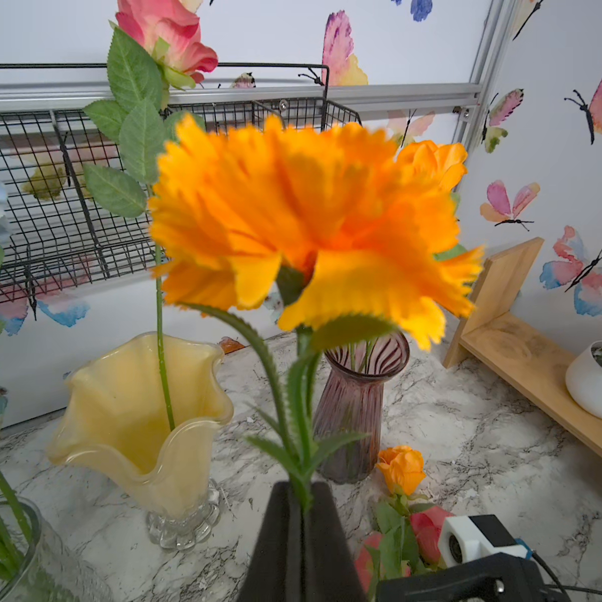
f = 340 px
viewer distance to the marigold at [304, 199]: 6.5 cm
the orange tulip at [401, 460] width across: 5.4 cm
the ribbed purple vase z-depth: 37.8 cm
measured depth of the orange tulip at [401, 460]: 44.2 cm
